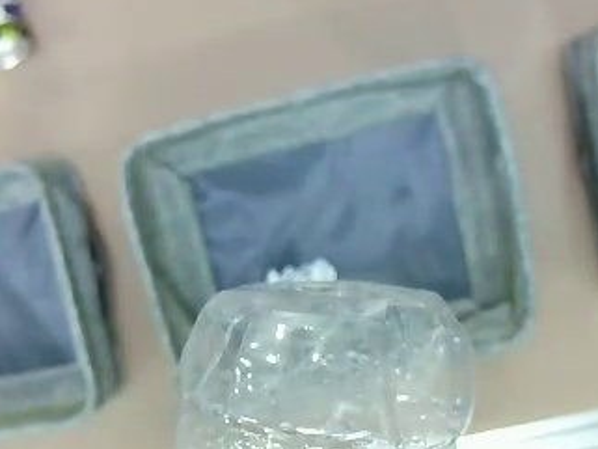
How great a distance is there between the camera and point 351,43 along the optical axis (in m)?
0.557

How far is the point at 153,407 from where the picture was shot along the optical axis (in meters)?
0.605

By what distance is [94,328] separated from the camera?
551 mm

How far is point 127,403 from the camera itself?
0.608 m

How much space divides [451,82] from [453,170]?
72 millimetres

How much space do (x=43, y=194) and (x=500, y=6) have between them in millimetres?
404

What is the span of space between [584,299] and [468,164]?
0.159 meters

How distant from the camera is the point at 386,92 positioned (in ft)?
1.781

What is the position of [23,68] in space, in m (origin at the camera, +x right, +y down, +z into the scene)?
(-0.251, -0.148, 0.582)

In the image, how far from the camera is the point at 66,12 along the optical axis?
57.3 cm

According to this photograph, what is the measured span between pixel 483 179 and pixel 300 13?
20.4 cm

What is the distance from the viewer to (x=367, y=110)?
1.807 ft

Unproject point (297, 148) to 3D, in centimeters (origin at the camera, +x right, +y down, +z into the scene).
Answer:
(-0.2, -6.3, 56.4)

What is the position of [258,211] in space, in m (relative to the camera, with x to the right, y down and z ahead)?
(-0.034, -0.011, 0.572)

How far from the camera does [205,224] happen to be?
22.64 inches

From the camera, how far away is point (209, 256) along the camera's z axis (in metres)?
0.577

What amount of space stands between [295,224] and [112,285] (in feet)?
0.570

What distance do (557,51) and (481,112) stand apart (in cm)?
9.9
